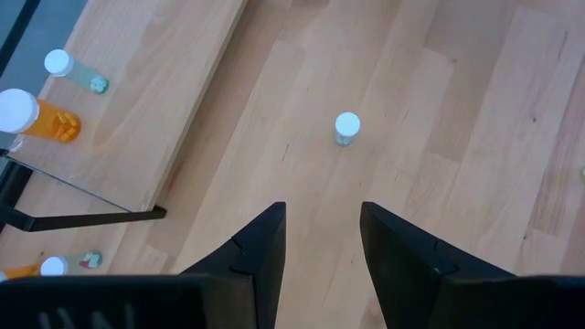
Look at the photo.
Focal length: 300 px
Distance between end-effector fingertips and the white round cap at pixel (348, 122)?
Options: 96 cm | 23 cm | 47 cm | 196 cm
23 cm
